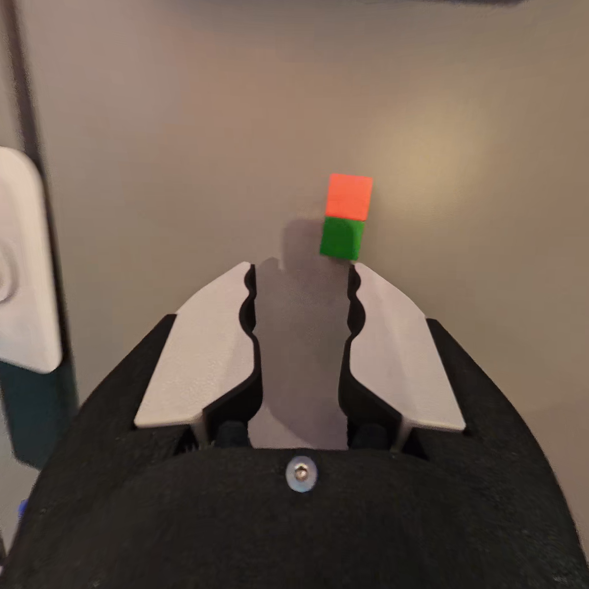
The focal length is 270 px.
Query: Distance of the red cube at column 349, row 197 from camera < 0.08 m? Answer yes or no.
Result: No.
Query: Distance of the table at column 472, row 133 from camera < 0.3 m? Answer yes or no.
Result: Yes.
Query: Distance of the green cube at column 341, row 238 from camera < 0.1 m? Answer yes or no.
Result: No.
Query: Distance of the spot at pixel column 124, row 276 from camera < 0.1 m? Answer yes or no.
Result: No.
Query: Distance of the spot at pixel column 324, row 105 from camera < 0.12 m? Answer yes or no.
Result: No.
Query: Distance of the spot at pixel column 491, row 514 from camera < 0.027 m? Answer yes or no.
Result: No.
